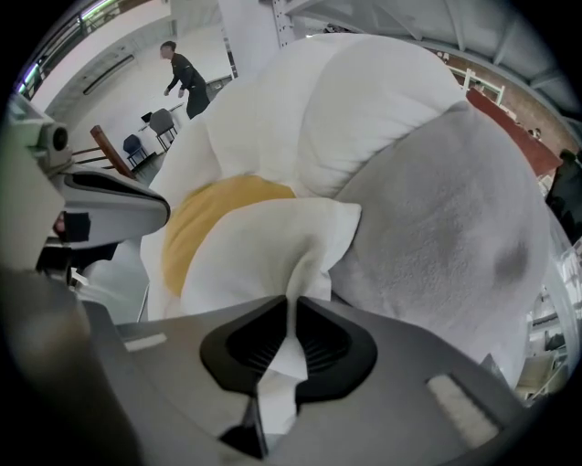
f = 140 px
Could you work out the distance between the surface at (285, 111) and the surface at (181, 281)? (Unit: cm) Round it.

About 41 cm, straight-line.

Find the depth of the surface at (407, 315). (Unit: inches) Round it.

Around 3 in.

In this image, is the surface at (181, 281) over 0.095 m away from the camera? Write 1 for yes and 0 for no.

1

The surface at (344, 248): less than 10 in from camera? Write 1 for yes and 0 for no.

1

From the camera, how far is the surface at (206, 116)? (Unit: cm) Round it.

Estimated at 33 cm.

